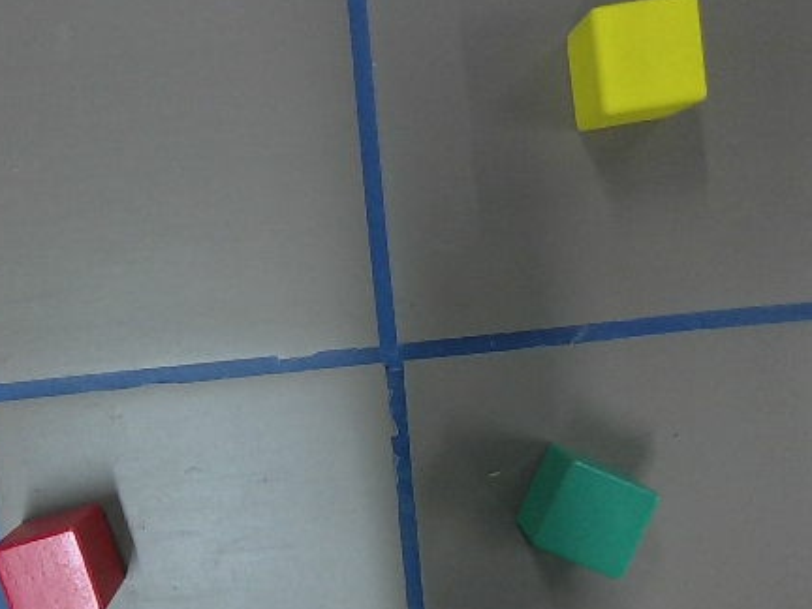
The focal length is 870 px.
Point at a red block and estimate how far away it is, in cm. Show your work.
Pixel: (61, 566)
Opposite edges: (5, 586), (117, 549)
Span in the image = √((117 − 5)² + (586 − 549)²) = 118 px
Actual span ≈ 6.4 cm
Depth = focal length × actual span ÷ span in the image = 870 × 6.4 ÷ 118 = 47.2 cm
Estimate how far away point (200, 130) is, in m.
0.464
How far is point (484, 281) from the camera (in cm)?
47.4
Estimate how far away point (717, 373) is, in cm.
47.8
